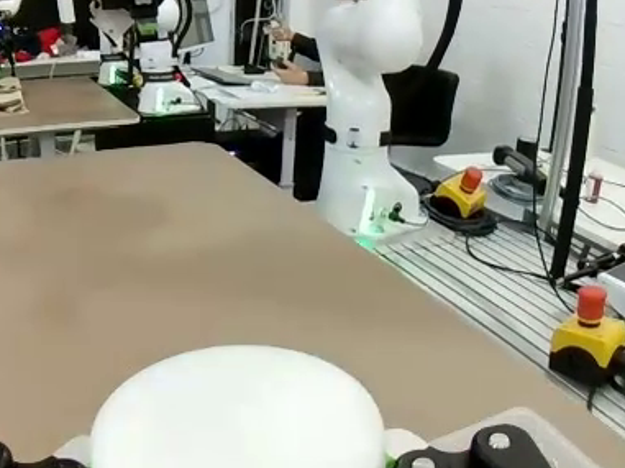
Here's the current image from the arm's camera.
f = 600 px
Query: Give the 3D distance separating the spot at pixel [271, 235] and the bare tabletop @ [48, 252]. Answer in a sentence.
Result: The estimated distance from the bare tabletop @ [48, 252] to the spot at pixel [271, 235] is 250 millimetres.
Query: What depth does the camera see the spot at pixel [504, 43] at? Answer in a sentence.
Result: From where the picture was taken, the spot at pixel [504, 43] is about 2977 millimetres away.
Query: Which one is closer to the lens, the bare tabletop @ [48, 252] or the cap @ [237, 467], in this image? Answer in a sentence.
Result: Of the cap @ [237, 467] and the bare tabletop @ [48, 252], the one nearer the lens is the cap.
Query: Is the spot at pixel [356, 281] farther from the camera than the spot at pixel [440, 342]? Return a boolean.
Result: True
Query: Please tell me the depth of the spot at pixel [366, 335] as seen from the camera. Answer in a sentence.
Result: The depth of the spot at pixel [366, 335] is 486 millimetres.
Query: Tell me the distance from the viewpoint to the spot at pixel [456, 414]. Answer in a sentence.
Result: The image puts the spot at pixel [456, 414] at a depth of 395 millimetres.
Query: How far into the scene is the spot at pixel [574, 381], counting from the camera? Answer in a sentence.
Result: Measured from the camera, the spot at pixel [574, 381] is 667 millimetres away.
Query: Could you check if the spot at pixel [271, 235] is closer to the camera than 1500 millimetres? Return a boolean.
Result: True
